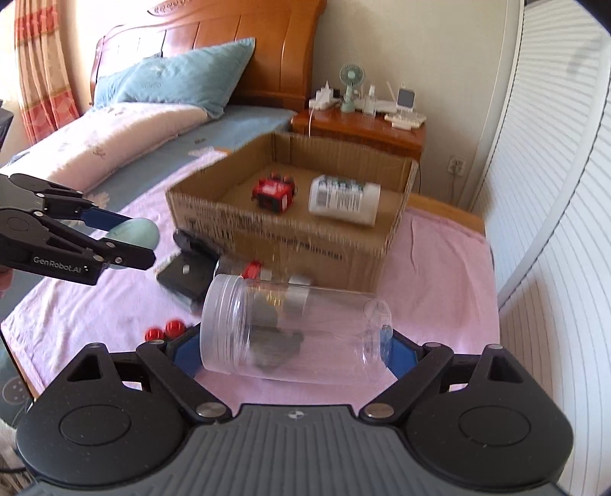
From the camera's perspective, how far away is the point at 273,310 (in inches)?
4.51

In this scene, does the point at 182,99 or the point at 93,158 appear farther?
the point at 182,99

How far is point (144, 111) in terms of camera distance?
811mm

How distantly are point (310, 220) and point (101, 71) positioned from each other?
2.215m

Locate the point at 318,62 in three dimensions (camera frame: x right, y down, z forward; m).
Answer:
(0.101, -0.903, 1.059)

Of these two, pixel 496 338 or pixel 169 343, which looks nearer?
pixel 169 343

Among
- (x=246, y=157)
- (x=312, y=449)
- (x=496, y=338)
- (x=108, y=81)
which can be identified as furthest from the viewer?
(x=108, y=81)

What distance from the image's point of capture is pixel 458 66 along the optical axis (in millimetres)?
841

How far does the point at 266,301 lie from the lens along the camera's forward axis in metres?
0.116

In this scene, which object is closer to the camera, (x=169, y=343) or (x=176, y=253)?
(x=169, y=343)

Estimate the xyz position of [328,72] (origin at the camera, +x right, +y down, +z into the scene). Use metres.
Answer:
(0.145, -0.857, 1.078)

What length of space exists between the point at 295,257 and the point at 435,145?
1196 millimetres

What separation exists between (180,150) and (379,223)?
689mm

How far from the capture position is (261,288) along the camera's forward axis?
0.121 metres

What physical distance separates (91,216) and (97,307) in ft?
0.422

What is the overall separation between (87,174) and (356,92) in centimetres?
100.9

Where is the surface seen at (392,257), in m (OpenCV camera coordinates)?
(0.119, -0.005, 0.340)

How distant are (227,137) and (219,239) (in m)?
0.675

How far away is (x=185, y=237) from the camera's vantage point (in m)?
0.310

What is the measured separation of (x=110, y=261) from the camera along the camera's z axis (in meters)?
0.160

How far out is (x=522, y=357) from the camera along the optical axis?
0.397 m

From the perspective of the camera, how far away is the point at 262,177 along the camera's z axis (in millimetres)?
450

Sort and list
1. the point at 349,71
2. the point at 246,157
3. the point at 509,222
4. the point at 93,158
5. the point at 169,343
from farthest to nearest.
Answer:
the point at 349,71, the point at 509,222, the point at 93,158, the point at 246,157, the point at 169,343
